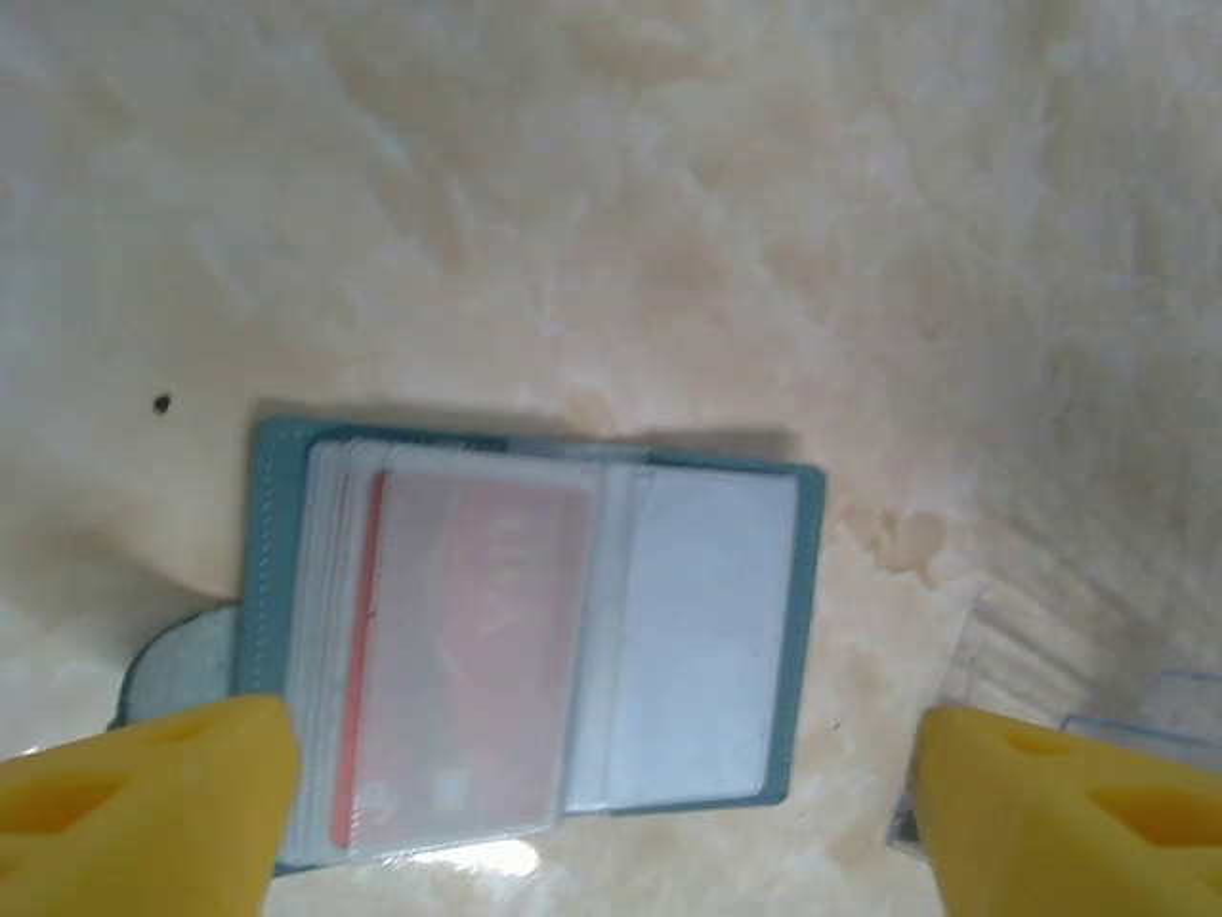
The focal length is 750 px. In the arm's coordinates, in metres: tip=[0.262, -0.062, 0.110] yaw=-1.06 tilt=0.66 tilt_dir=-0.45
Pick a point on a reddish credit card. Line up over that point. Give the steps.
Reddish credit card: pixel (478, 650)
Going straight down, the gripper lands at: (391, 586)
Offset right in the picture ≈ 0.021 m
Offset up in the picture ≈ -0.018 m
Picture right, in the arm's axes = (cos(yaw), sin(yaw)) = (cos(-1.06), sin(-1.06)) = (0.489, -0.872)
Picture up, in the arm's axes = (-sin(yaw), cos(yaw)) = (0.872, 0.489)
Move = offset right * picture right + offset up * picture up = 0.021 * (0.489, -0.872) + (-0.018) * (0.872, 0.489) = (-0.005, -0.027) m
Target = tip + move = (0.262, -0.062) + (-0.005, -0.027) = (0.257, -0.089) m
Distance to move = sqrt((-0.005)^2 + (-0.027)^2) = 0.027 m
Lined up already (within 0.02 m)? 0.027 >= 0.02, so no
